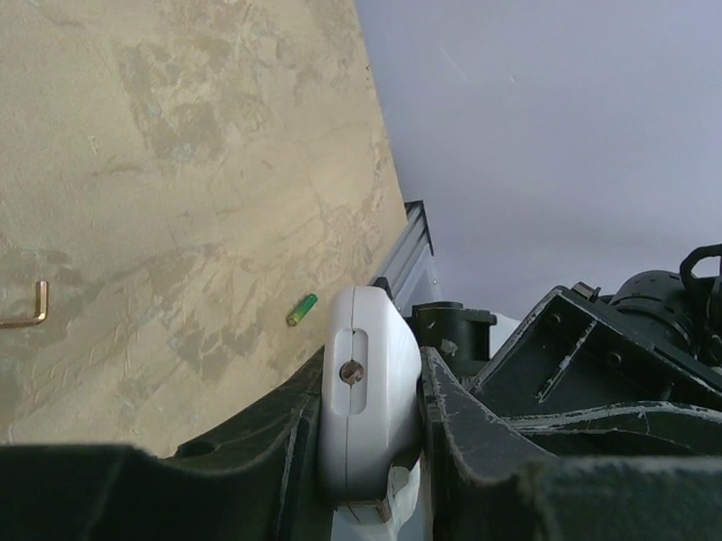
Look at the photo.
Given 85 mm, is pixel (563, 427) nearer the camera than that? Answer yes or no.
No.
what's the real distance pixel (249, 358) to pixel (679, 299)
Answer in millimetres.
306 mm.
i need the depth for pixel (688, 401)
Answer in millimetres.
186 mm.
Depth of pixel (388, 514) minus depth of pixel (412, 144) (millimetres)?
-619 mm.
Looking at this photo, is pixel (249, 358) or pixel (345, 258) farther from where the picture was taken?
Pixel (345, 258).
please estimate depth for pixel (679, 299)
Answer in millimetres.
255 mm.
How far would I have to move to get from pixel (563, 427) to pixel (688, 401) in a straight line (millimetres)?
61 mm.
